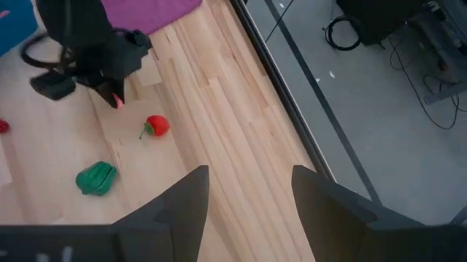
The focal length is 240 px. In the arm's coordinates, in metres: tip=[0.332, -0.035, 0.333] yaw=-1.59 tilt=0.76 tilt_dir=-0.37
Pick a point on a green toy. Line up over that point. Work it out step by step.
Green toy: pixel (95, 179)
Going straight down, the gripper lands at: (176, 205)
Offset right in the picture ~ -0.131 m
Offset up in the picture ~ 0.034 m
Picture right, in the arm's axes = (cos(yaw), sin(yaw)) = (cos(-1.59), sin(-1.59)) = (-0.019, -1.000)
Picture up, in the arm's axes = (-sin(yaw), cos(yaw)) = (1.000, -0.019)
Move = offset right * picture right + offset up * picture up = -0.131 * (-0.019, -1.000) + 0.034 * (1.000, -0.019) = (0.036, 0.130) m
Target = tip + move = (0.332, -0.035) + (0.036, 0.130) = (0.368, 0.095) m
Length of the move = sqrt(0.036**2 + 0.130**2) = 0.135 m
Lined up to begin with (within 0.02 m)? 0.135 >= 0.02, so no
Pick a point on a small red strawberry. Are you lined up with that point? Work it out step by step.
Small red strawberry: pixel (156, 124)
Going straight down, the gripper lands at: (176, 205)
Offset right in the picture ~ -0.050 m
Offset up in the picture ~ 0.138 m
Picture right, in the arm's axes = (cos(yaw), sin(yaw)) = (cos(-1.59), sin(-1.59)) = (-0.019, -1.000)
Picture up, in the arm's axes = (-sin(yaw), cos(yaw)) = (1.000, -0.019)
Move = offset right * picture right + offset up * picture up = -0.050 * (-0.019, -1.000) + 0.138 * (1.000, -0.019) = (0.139, 0.047) m
Target = tip + move = (0.332, -0.035) + (0.139, 0.047) = (0.471, 0.012) m
Length of the move = sqrt(0.139**2 + 0.047**2) = 0.147 m
Lined up (within 0.02 m)? 0.147 >= 0.02, so no
